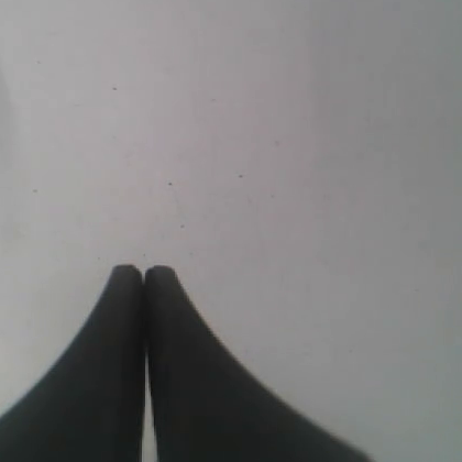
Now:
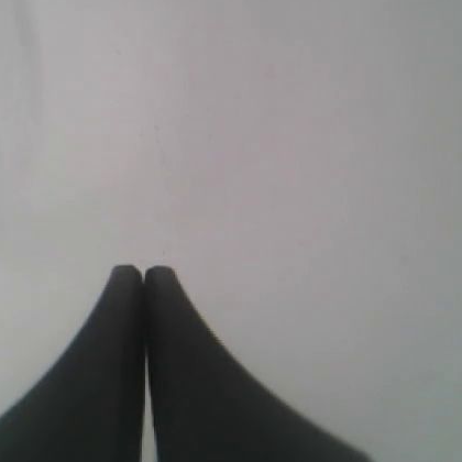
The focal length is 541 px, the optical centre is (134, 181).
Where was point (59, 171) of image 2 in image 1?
[48, 244]
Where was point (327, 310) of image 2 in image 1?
[395, 390]
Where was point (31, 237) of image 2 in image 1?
[21, 320]
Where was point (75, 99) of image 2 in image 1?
[59, 158]
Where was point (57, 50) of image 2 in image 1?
[29, 96]
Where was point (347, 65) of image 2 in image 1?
[434, 98]
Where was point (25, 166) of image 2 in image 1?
[4, 241]
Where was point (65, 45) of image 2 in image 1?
[38, 90]
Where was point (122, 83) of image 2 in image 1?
[120, 135]
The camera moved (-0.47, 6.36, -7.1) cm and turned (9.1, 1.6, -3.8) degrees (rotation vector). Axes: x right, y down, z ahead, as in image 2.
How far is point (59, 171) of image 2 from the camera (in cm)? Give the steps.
Match in image 1: (48, 244)
Lens distortion: small
Without the rotation = (48, 244) rotated by (-9.1, -1.6, 3.8) degrees = (22, 327)
Parallax in y = 327 - 171 = 156 px
Pixels from centre = 327 - 181 = 146 px
Depth = (focal length * move down - pixels from centre * move ahead) / parallax = (541 * 6.36 - 146 * (-7.1)) / 156 = (3440.76 - (-1036.6)) / 156 = 4477.36 / 156 = 28.7 cm
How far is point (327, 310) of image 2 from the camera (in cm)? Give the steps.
Match in image 1: (395, 390)
Lens distortion: small
Without the rotation = (395, 390) rotated by (-9.1, -1.6, 3.8) degrees = (379, 511)
Parallax in y = 511 - 310 = 201 px
Pixels from centre = 511 - 181 = 330 px
Depth = (focal length * move down - pixels from centre * move ahead) / parallax = (541 * 6.36 - 330 * (-7.1)) / 201 = (3440.76 - (-2343)) / 201 = 5783.76 / 201 = 28.8 cm
